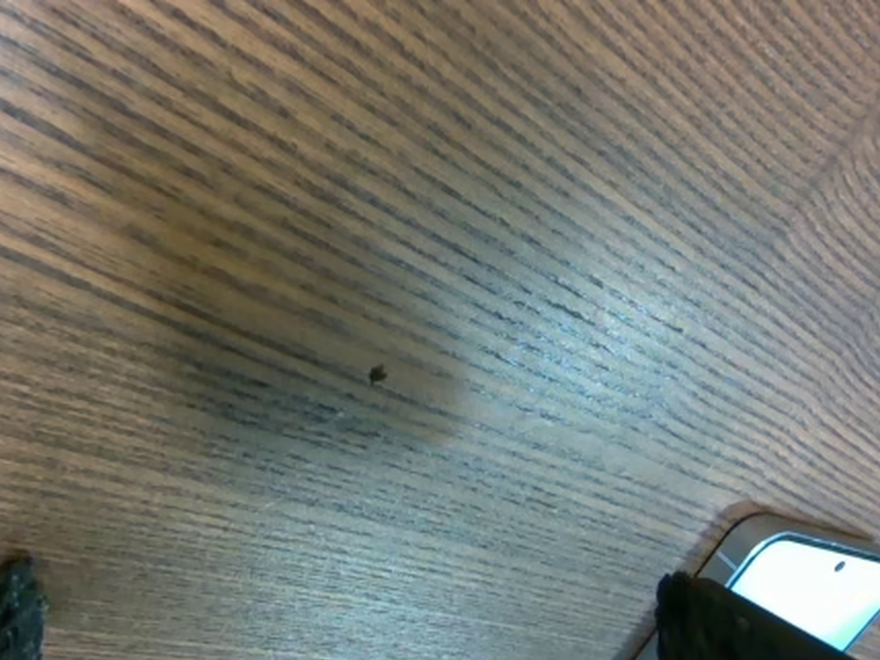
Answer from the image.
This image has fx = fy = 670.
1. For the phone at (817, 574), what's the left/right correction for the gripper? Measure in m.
That's 0.112 metres right.
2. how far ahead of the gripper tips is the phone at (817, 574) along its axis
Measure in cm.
That'd be 5.3 centimetres.
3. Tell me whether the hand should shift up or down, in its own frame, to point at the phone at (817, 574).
Shift down.
